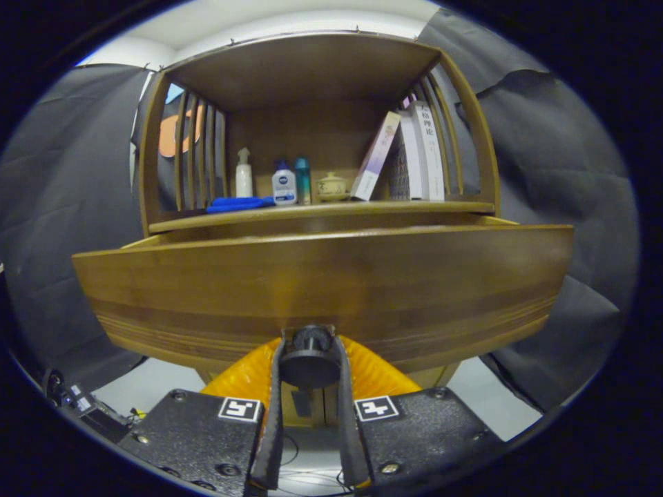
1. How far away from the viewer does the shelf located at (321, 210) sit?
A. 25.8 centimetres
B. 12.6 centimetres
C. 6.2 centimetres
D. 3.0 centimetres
A.
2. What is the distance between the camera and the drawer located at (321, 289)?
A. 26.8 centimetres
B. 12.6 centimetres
B.
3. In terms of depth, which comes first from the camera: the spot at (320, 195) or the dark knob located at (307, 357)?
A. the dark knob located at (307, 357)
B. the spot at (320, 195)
A.
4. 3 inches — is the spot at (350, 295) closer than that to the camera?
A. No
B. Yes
A.
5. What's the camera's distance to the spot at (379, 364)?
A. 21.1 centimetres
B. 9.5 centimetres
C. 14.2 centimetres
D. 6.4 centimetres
B.
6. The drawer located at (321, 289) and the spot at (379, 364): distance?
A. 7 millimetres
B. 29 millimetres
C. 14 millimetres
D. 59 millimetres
D.
